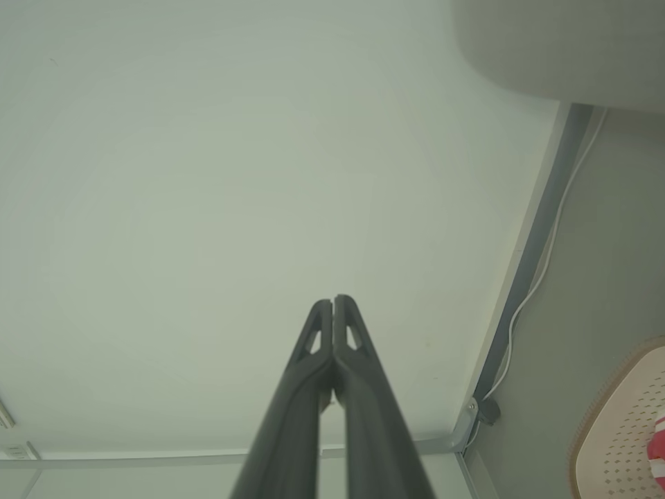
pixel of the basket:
(x=621, y=415)
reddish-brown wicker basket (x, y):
Not in the image.
